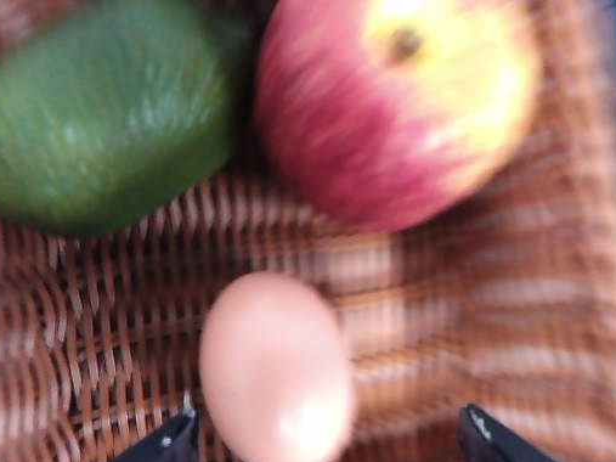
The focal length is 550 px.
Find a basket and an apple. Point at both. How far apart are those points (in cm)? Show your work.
Basket: at (40, 364), depth ≈ 16.3 cm
Apple: at (399, 105), depth ≈ 12.1 cm
Difference in the image plane ≈ 11.8 cm
Depth difference = 16.3 − 12.1 = 4.2 cm
Distance = √(difference in the image plane² + depth difference²) = √(11.8² + 4.2²) = 12.5 cm
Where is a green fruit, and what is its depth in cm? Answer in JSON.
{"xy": [96, 116], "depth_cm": 12.7}
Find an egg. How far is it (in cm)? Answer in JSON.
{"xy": [276, 376], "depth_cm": 14.6}
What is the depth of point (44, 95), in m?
0.125
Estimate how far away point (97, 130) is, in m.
0.128
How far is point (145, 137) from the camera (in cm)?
13.3
